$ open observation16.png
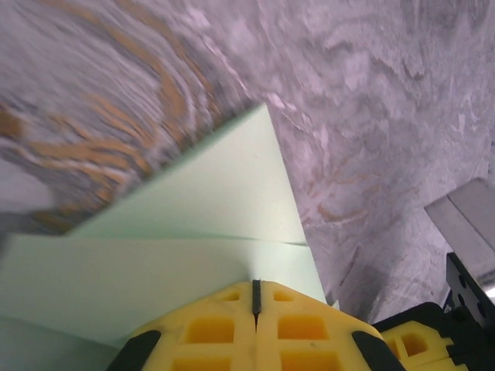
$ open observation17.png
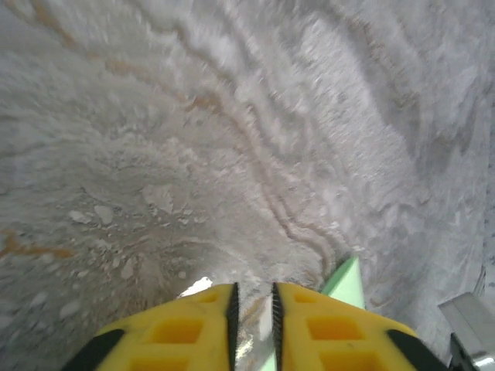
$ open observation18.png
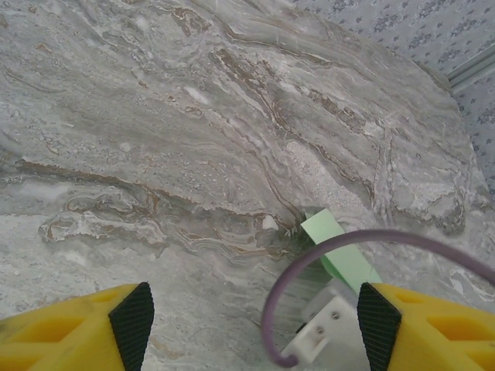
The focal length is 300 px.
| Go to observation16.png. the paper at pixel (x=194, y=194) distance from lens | 3.0 inches |
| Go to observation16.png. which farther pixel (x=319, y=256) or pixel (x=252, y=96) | pixel (x=319, y=256) |
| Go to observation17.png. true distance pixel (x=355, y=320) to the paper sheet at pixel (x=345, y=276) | 4.0 inches |
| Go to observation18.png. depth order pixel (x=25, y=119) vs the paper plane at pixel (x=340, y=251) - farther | the paper plane at pixel (x=340, y=251) |
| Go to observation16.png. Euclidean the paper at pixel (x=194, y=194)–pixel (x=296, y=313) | 1.5 inches |
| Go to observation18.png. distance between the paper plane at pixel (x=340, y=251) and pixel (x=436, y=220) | 11.9 inches |
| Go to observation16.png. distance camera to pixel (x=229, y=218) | 3.3 inches |
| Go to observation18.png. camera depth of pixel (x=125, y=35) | 13.9 inches |
